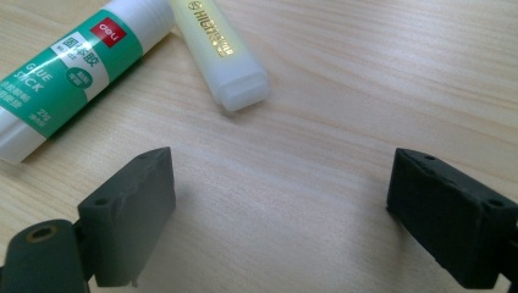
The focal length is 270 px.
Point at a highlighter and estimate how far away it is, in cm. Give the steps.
Position in the image: (232, 70)
Edge pixels: (196, 60), (240, 37)
Span in pixels = sqrt((240 - 196)**2 + (60 - 37)**2) = 50 px
Physical span ~ 2.3 cm
Distance = focal length * physical span / span in pixels = 270 * 2.3 / 50 = 12.4 cm
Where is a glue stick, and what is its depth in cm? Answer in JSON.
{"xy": [49, 88], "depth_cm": 10.2}
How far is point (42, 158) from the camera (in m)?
0.11
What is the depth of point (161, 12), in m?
0.13
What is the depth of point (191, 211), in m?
0.10
